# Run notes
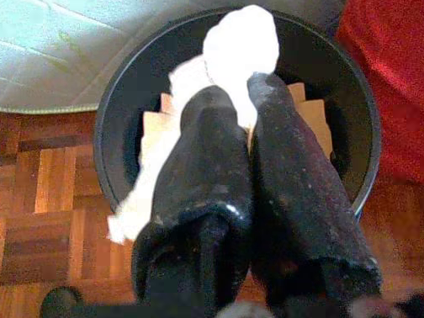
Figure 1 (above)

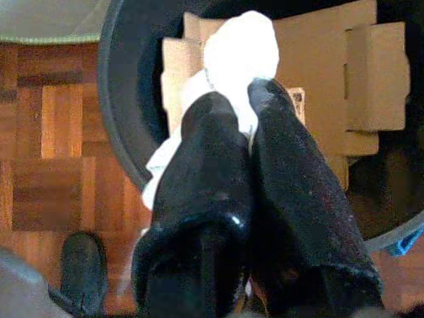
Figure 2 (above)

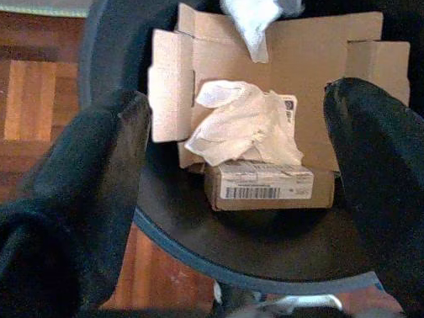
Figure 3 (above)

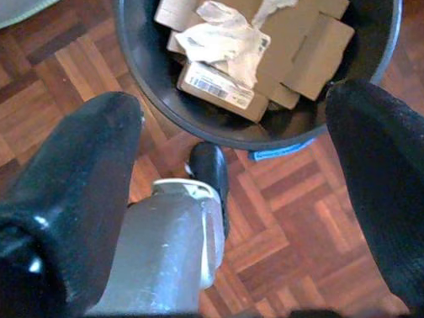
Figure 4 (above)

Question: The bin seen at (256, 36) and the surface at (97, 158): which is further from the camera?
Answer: the bin seen at (256, 36)

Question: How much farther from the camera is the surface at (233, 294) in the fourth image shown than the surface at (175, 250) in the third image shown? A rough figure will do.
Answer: 47 centimeters

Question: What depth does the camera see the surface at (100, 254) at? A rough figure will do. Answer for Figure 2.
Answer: roughly 59 centimeters

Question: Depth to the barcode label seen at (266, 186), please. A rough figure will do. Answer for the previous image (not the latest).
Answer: roughly 34 centimeters

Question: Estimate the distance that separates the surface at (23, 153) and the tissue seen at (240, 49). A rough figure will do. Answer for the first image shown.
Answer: roughly 73 centimeters

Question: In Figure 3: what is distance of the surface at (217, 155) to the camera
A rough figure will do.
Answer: roughly 36 centimeters

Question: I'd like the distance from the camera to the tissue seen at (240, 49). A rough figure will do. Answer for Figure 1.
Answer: roughly 9 centimeters

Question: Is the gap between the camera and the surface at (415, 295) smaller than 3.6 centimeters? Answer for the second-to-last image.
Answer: no

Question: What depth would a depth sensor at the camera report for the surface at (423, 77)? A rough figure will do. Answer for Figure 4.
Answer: roughly 63 centimeters

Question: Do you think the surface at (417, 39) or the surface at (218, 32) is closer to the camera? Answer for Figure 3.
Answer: the surface at (417, 39)

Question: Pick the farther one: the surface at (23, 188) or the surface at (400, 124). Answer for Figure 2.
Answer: the surface at (23, 188)

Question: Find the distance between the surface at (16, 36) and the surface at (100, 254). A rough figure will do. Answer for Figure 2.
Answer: roughly 40 centimeters

